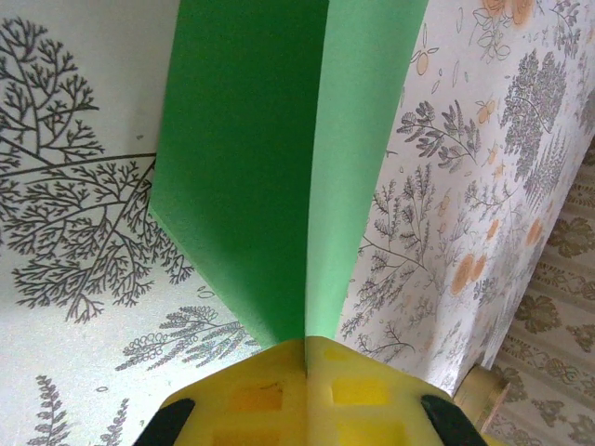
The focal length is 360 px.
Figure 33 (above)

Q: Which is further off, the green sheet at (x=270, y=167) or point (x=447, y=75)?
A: point (x=447, y=75)
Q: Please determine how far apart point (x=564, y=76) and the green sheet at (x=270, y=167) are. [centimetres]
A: approx. 35 cm
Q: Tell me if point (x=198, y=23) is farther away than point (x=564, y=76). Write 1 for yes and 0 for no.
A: 0
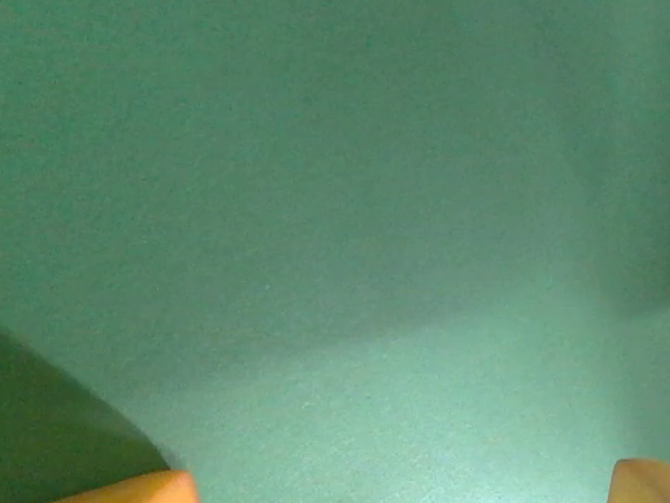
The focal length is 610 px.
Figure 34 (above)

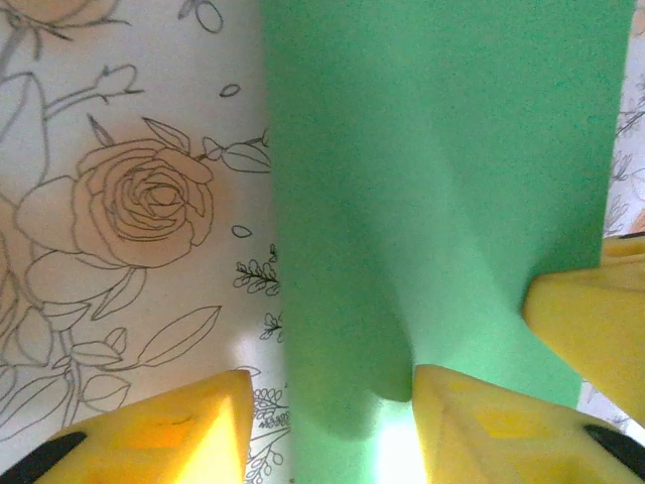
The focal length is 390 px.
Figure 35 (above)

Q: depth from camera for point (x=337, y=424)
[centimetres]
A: approx. 11 cm
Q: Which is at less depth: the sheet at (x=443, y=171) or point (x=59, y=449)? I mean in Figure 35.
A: point (x=59, y=449)
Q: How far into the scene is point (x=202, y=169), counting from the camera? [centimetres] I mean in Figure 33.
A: approx. 10 cm
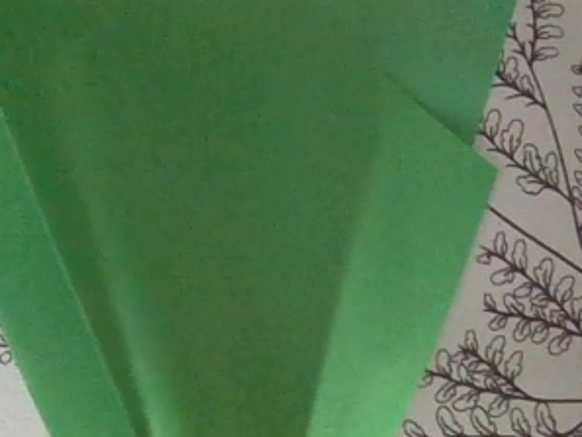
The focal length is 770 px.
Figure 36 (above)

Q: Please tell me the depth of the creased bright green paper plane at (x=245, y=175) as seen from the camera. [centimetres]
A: approx. 9 cm
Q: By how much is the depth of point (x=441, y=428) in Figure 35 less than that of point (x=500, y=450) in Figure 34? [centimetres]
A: 6 cm
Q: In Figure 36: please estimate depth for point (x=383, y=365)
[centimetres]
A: approx. 11 cm
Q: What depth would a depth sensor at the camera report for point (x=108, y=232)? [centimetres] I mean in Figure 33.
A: approx. 9 cm
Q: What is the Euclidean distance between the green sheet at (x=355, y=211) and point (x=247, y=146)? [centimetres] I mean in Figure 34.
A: approx. 2 cm
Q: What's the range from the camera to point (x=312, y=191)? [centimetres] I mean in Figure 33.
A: approx. 13 cm
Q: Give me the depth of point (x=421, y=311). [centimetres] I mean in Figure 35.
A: approx. 10 cm
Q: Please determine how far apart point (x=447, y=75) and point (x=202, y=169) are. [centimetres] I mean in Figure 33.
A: approx. 14 cm
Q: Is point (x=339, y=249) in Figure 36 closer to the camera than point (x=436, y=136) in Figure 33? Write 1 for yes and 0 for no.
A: 1
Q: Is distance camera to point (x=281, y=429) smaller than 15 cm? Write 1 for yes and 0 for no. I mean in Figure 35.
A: 1
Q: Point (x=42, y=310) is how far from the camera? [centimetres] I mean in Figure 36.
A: approx. 10 cm
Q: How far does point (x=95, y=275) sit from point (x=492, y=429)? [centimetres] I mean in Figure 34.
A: approx. 9 cm
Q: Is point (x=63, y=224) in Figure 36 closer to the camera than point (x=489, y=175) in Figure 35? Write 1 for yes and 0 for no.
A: 1
